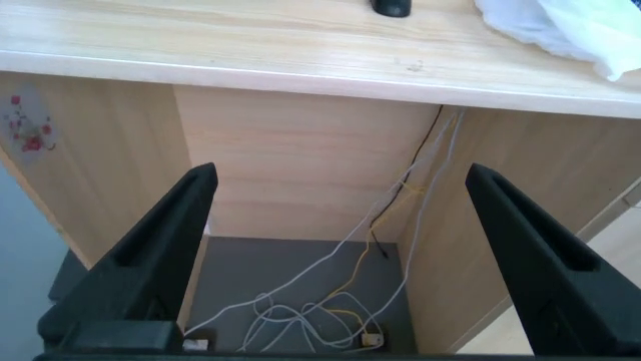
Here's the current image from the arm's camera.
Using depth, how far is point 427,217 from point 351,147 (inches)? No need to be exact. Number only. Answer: 13
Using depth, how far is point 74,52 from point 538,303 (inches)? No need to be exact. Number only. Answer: 16
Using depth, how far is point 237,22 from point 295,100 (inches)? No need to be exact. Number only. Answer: 19
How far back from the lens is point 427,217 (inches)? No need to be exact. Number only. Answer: 40
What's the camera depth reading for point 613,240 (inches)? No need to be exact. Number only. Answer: 19
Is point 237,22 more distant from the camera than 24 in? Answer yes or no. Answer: No.
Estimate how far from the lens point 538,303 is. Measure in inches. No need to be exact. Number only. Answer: 4
